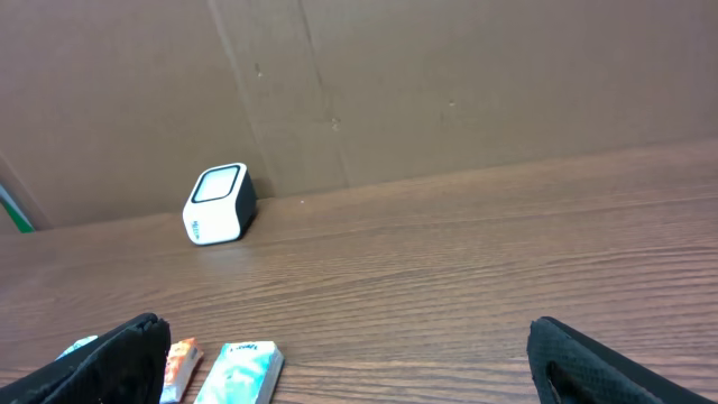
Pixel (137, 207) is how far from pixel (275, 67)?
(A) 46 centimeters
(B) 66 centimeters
(A) 46 centimeters
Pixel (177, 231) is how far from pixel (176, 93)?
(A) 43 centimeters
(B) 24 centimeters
(B) 24 centimeters
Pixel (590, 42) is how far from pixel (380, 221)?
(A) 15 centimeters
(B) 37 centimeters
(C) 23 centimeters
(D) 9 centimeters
(B) 37 centimeters
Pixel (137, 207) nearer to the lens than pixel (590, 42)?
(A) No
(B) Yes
(A) No
